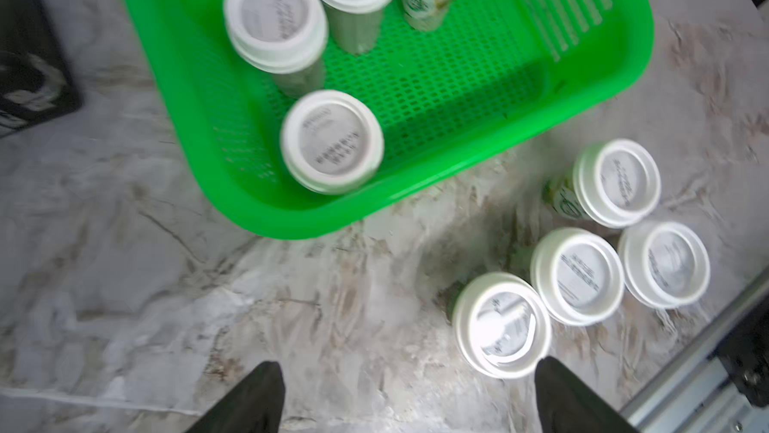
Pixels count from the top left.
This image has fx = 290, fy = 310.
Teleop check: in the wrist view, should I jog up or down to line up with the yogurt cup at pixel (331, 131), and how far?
38 mm up.
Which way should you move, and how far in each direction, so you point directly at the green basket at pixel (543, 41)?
148 mm to the right, then 96 mm up.
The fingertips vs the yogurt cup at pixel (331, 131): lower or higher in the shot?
Lower.
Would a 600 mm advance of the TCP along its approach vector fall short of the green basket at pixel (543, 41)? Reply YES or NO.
NO.
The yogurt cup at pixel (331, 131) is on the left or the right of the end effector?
Left.
